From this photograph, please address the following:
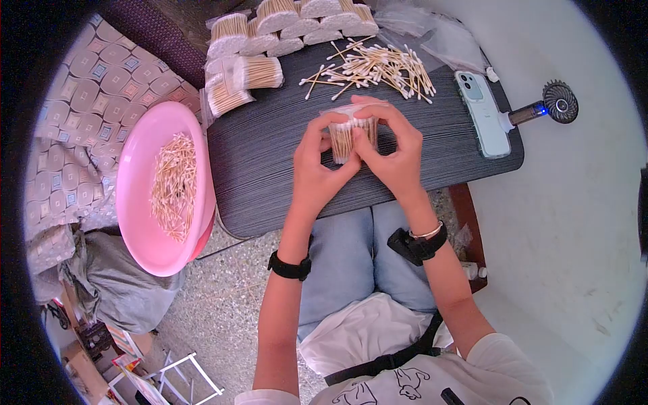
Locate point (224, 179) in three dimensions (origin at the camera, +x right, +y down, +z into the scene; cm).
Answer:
(-19.2, -5.8, 30.3)

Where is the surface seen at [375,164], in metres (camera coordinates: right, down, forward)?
(0.040, -0.056, 0.224)

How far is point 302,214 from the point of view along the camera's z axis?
0.839 feet

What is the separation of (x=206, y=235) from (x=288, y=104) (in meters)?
0.313

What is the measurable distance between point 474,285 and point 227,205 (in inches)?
33.76

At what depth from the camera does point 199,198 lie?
0.851 feet

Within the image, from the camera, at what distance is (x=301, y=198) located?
25.0 centimetres

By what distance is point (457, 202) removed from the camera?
736mm

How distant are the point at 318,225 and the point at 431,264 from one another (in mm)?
195

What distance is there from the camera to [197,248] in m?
0.369

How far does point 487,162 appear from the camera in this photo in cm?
27.9

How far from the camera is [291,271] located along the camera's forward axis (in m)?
0.273

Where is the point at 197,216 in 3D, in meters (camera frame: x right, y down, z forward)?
(-0.216, 0.004, 0.262)

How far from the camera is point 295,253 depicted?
269 mm

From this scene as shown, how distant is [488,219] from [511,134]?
35.5 centimetres

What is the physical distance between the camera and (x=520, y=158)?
275mm

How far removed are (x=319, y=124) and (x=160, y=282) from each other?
3.173 ft
